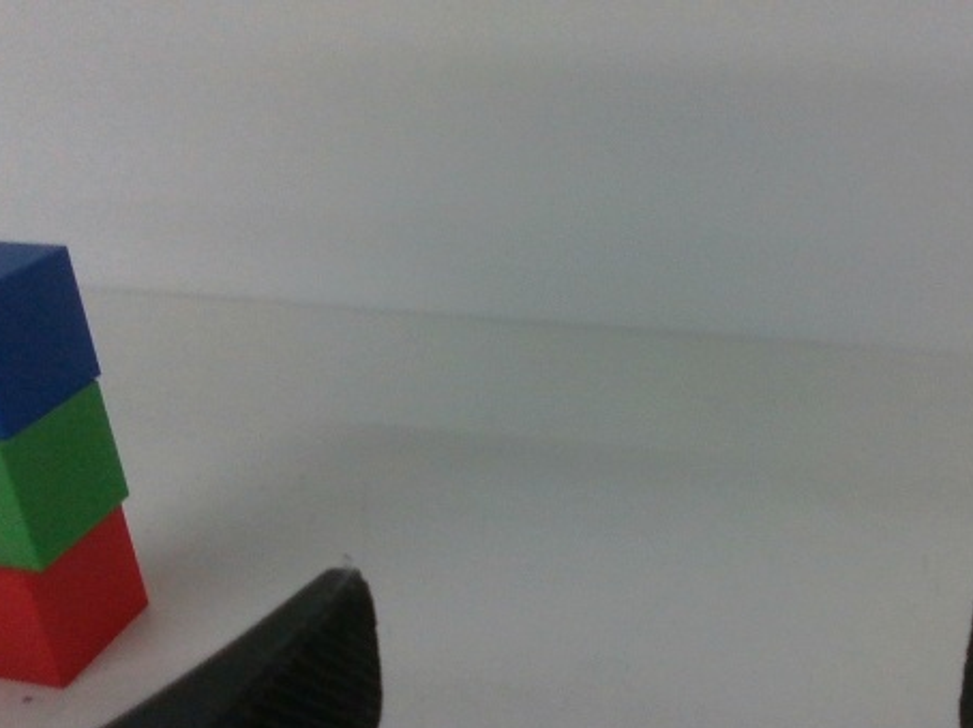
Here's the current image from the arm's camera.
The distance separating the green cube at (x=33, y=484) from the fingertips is 30.2 centimeters.
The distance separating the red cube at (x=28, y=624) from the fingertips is 32.2 centimeters.
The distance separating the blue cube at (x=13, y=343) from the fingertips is 29.2 centimeters.
